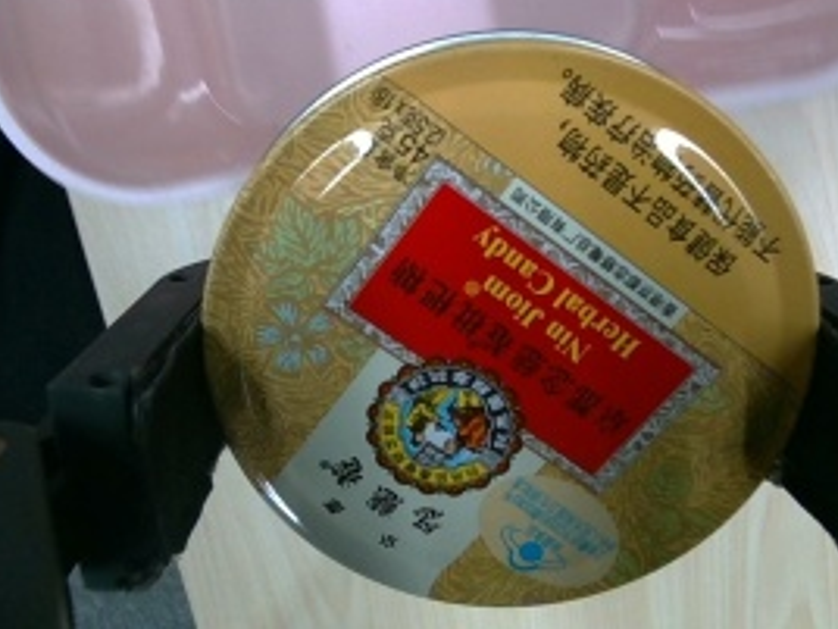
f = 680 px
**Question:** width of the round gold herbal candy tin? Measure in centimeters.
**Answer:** 6.1 cm

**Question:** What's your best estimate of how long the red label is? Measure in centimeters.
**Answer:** 3.1 cm

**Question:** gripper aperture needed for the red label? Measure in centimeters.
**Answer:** 1.3 cm

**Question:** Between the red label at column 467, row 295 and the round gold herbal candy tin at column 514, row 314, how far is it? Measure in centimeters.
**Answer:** 0.5 cm

